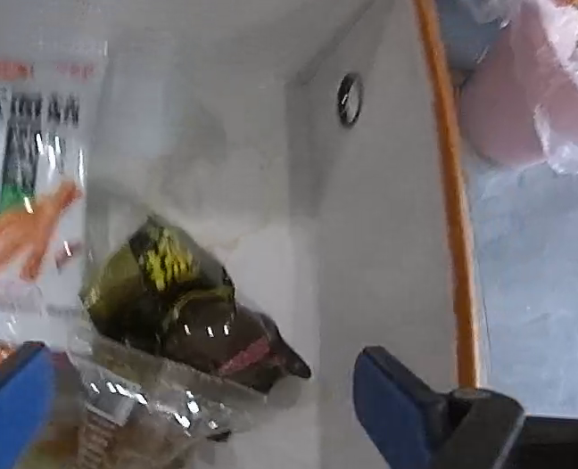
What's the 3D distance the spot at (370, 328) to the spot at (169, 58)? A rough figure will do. 151 millimeters
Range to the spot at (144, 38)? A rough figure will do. 277 millimeters
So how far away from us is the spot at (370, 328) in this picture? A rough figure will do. 253 millimeters
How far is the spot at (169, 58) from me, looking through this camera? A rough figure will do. 296 millimeters
